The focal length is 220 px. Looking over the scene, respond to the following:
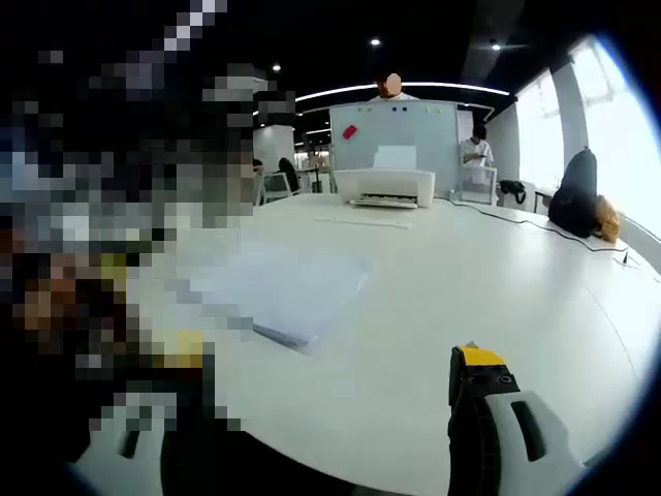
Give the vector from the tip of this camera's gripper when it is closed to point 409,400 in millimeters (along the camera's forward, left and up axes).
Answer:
(6, -50, -62)

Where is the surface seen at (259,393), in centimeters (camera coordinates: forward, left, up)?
(14.8, 6.1, -12.0)

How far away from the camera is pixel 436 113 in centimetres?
101.8

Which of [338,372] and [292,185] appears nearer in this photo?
[338,372]

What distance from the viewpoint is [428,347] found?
0.18 m

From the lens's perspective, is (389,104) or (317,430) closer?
(317,430)

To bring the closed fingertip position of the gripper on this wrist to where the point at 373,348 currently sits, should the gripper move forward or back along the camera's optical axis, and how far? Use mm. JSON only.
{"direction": "forward", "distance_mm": 67}

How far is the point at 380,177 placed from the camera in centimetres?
82.0

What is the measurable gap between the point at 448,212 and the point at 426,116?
2.535ft

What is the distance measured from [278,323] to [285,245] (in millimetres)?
274

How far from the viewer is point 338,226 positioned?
59.9 centimetres

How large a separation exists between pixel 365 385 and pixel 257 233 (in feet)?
1.74

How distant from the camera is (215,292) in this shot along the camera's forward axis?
299 millimetres

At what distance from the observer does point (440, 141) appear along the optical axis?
3.560ft

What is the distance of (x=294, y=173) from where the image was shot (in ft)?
10.16

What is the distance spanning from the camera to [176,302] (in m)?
0.27

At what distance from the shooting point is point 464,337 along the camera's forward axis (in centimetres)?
18.7

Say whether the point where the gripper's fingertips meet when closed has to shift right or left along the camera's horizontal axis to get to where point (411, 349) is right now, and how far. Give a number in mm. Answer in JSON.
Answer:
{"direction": "right", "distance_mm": 67}

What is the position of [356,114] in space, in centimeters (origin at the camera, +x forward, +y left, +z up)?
(122.0, -16.8, 90.4)

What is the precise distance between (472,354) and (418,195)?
2.679ft

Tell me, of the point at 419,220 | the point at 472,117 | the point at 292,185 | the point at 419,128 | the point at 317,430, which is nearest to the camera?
the point at 317,430

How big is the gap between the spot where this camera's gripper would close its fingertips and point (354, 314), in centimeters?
12.2

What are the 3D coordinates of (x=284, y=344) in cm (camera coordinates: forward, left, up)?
(20.5, 4.8, -9.6)

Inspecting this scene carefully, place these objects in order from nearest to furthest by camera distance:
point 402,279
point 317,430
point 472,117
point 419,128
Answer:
point 317,430, point 402,279, point 419,128, point 472,117

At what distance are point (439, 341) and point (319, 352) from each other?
12.2 cm

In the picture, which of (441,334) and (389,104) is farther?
(389,104)

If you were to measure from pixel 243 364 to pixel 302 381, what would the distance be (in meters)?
0.06
